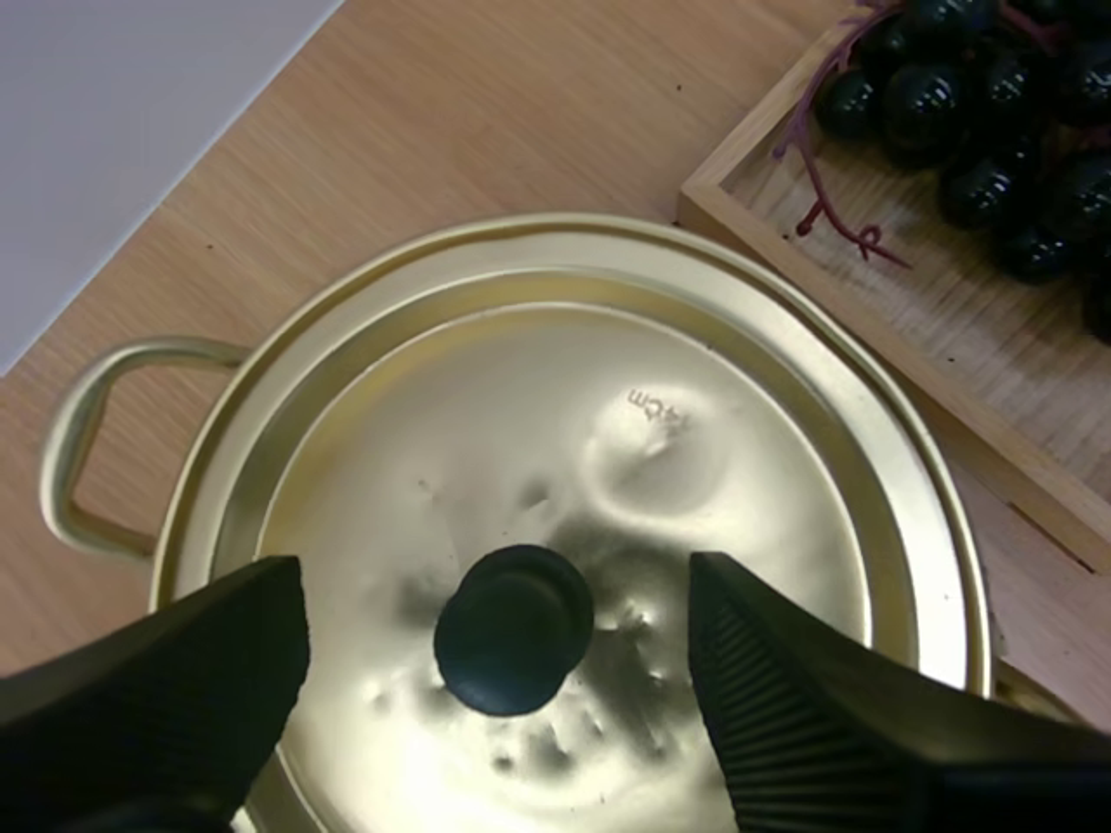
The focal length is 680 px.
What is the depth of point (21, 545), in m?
0.236
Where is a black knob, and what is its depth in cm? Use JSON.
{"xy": [514, 629], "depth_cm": 11.1}
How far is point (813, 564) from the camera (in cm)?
13.4
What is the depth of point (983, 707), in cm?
6.2
